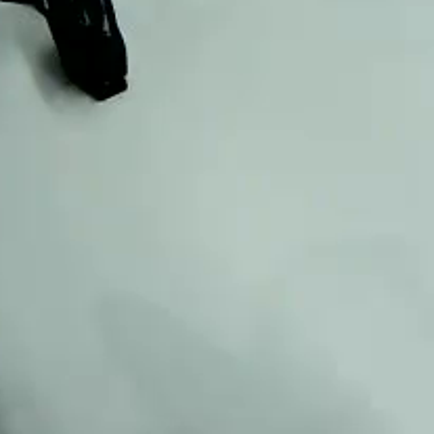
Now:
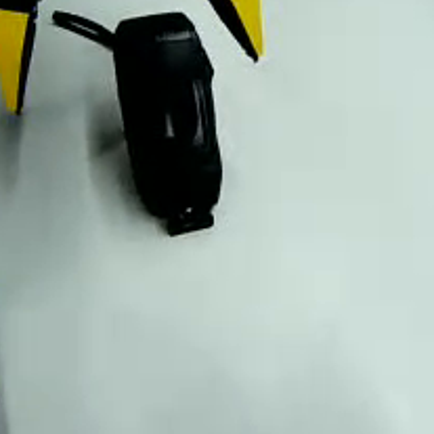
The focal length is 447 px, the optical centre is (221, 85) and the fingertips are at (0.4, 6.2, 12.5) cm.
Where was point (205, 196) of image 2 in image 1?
[118, 69]
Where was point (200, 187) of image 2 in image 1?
[113, 61]
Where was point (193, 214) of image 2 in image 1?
[112, 84]
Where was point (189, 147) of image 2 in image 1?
[101, 32]
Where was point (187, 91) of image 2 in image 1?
out of view
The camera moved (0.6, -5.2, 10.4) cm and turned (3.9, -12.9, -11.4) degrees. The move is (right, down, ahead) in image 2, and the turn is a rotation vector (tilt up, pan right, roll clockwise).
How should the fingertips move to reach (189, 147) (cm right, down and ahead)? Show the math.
Match in image 1: (101, 32)
Lens distortion: small
Corrected for the turn = (101, 32) rotated by (-3.9, 12.9, 11.4) degrees = (214, 52)
Disparity in y = 52 - 147 = -95 px
Pixels from centre = 52 - 85 = -33 px
Depth = (focal length · move down - pixels from centre · move ahead) / disparity = (447 · (-5.2) - (-33) · 10.4) / (-95) = (-2324.4 - (-343.2)) / (-95) = -1981.2 / (-95) = 20.9 cm
Right of the camera = (x - centre x) · depth / focal length = (189 - 221) · 20.9 / 447 = -1.5 cm
Down from the camera = (y - centre y) · depth / focal length = (147 - 85) · 20.9 / 447 = 2.9 cm
From the fingertips = (right, down, depth) - fingertips = (-1.5, 2.9, 20.9) - (0.4, 6.2, 12.5) = (-1.9, -3.3, 8.4) cm
If I closed now, would that point be between the fingertips? no
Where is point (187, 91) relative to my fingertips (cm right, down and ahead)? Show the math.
Match in image 1: out of view, so can't triangulate
Depth by eye ≈ 19.5 cm
Right of the camera = (x - centre x) · depth / focal length = (187 - 221) · 19.5 / 447 = -1.5 cm
Down from the camera = (y - centre y) · depth / focal length = (91 - 85) · 19.5 / 447 = 0.3 cm
From the fingertips = (right, down, depth) - fingertips = (-1.5, 0.3, 19.5) - (0.4, 6.2, 12.5) = (-1.9, -5.9, 7.0) cm
If I closed now, would that point be between the fingertips? no
